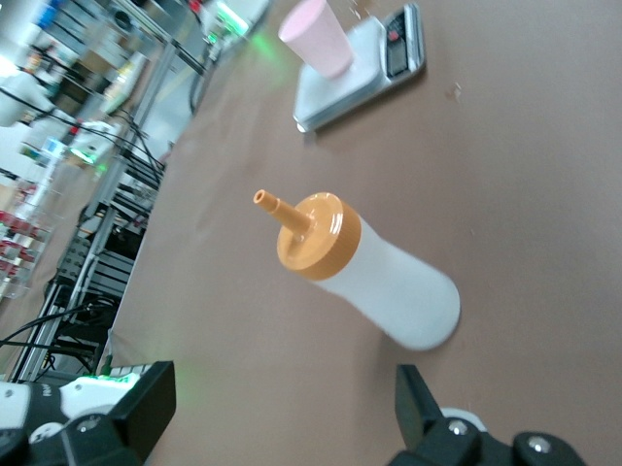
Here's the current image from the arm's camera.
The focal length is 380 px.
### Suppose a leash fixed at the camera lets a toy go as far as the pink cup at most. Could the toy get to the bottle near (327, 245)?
yes

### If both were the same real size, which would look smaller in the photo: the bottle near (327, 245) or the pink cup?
the pink cup

